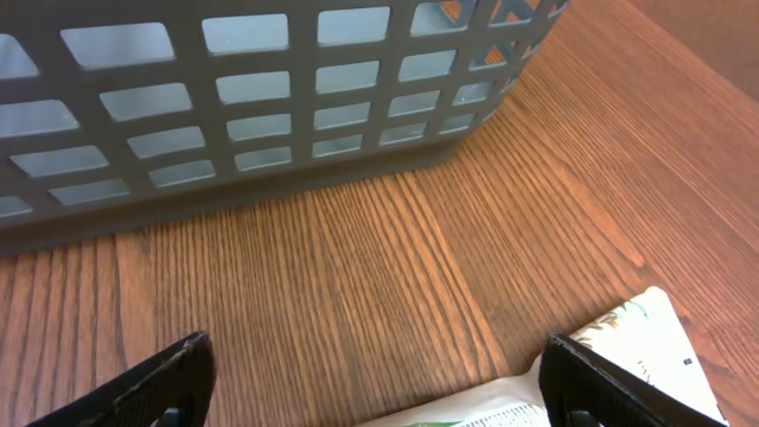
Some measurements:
According to the camera on the gripper, do we move up or down to point at the basket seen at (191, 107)?
Options: down | up

up

For the basket, what's the left/right correction for the gripper?
Options: 6.9 centimetres left | 6.9 centimetres right

6.9 centimetres left

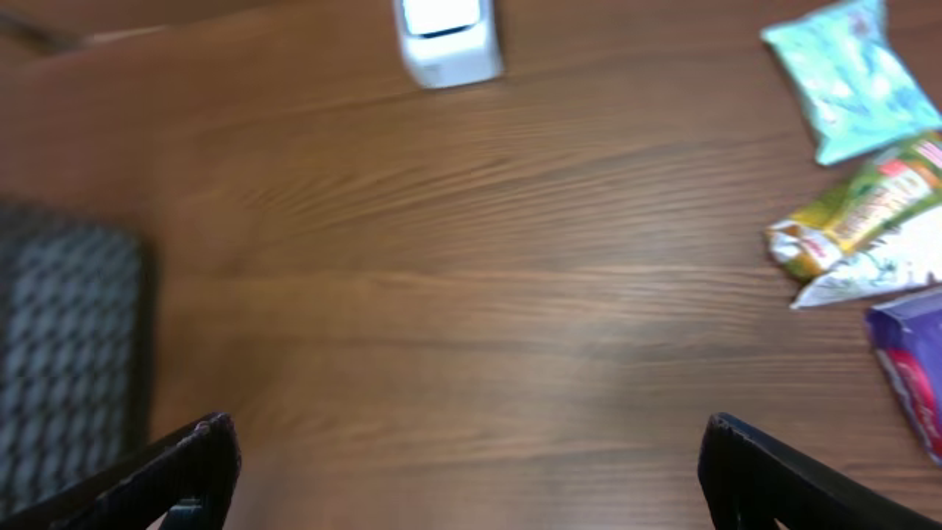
For the purple packet, what's the left/right correction for the gripper?
Options: 32.0 centimetres right | 32.0 centimetres left

32.0 centimetres right

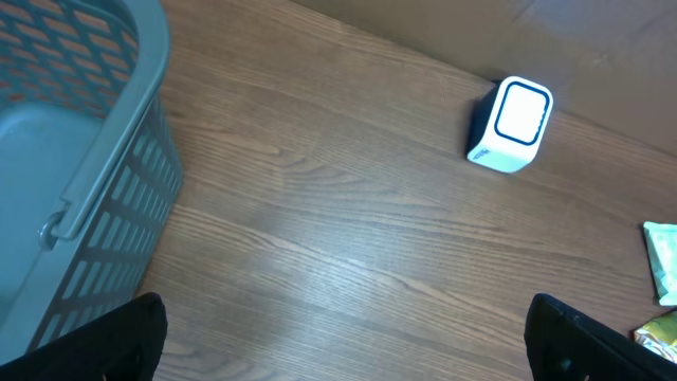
For the grey basket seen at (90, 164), what's the left/right correction for the gripper?
Options: 14.2 centimetres left | 14.2 centimetres right

14.2 centimetres left

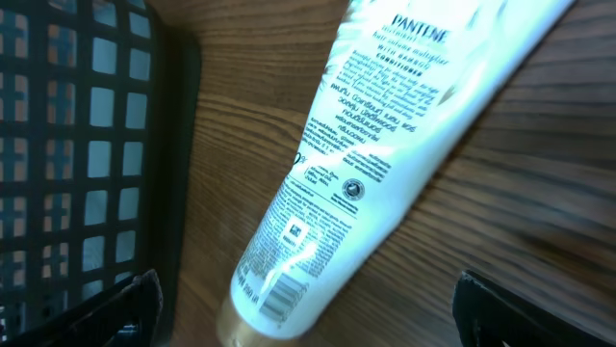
For the tube, what's the left/right correction for the gripper?
Options: 4.2 centimetres left | 4.2 centimetres right

4.2 centimetres right

